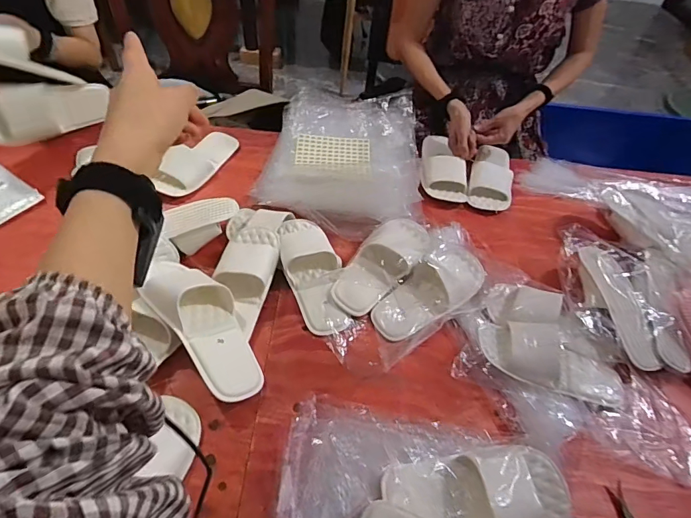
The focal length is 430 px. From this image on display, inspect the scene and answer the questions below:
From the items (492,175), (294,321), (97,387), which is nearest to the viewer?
(97,387)

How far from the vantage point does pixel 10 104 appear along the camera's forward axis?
2.786 ft

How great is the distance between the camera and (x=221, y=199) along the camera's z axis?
0.801 meters

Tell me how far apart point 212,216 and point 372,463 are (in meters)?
0.490

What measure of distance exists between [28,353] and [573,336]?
751 mm

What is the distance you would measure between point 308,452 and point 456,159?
0.689 metres

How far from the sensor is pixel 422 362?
27.42 inches

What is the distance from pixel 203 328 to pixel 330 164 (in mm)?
482

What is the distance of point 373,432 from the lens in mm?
589

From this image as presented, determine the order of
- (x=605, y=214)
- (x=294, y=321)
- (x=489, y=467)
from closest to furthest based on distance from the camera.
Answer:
(x=489, y=467) → (x=294, y=321) → (x=605, y=214)

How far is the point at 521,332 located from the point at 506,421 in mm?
136

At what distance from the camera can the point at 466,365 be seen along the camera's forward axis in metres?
0.667

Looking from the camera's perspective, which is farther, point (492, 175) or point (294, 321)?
point (492, 175)

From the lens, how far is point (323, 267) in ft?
2.568

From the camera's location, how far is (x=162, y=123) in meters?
0.309

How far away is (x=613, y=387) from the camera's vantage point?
672mm

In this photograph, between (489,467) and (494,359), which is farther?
(494,359)

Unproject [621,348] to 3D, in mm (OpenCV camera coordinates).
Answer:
(446, 145, 687)

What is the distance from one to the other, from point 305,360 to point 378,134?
0.593 m

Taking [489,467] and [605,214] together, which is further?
[605,214]

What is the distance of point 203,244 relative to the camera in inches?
30.17

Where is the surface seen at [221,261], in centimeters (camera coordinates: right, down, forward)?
(-21.2, 0.5, 72.8)

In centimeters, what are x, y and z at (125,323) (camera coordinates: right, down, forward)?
(-12.7, 3.7, 24.6)
